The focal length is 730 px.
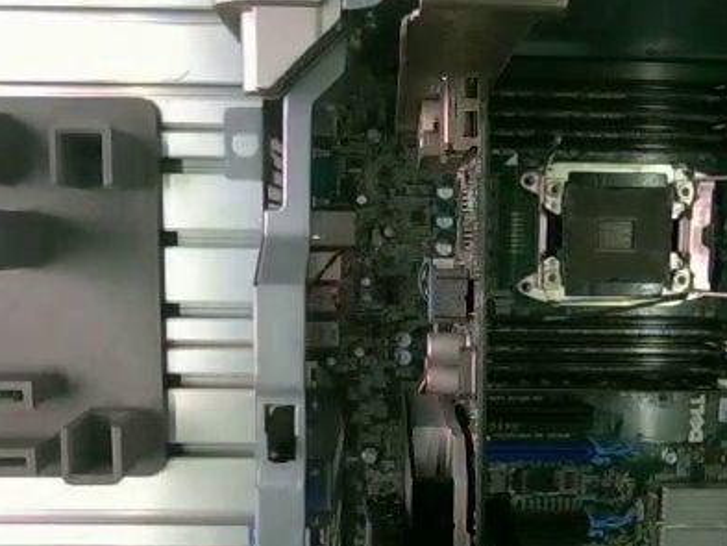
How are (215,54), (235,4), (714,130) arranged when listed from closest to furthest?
1. (235,4)
2. (714,130)
3. (215,54)

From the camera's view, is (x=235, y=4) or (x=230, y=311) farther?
(x=230, y=311)

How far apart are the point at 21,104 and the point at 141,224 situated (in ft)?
0.29

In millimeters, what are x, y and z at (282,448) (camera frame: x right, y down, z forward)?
(-27, 58, 241)

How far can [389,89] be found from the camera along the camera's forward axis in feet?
1.25

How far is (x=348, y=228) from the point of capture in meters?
0.36

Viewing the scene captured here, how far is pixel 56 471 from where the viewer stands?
1.339ft

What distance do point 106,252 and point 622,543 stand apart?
32.6 centimetres

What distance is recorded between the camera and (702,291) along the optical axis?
37.1 centimetres

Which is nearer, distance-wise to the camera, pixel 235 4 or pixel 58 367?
pixel 235 4

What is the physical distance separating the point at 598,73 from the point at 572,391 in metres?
0.17

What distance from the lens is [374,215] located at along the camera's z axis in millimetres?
385

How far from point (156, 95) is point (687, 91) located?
0.28 metres

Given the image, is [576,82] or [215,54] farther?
[215,54]

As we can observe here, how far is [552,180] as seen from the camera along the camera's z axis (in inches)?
14.82

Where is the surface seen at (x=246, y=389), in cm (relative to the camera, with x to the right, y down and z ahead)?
(-6.5, 6.6, 41.2)

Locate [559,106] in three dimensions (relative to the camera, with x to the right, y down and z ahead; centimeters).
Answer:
(10.2, -8.7, 37.7)

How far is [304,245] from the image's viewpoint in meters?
0.25

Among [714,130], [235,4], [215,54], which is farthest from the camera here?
[215,54]

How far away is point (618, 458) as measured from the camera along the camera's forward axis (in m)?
0.39

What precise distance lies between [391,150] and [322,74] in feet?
0.45

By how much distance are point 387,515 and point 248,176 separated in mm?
294

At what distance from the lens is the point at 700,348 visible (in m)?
0.38
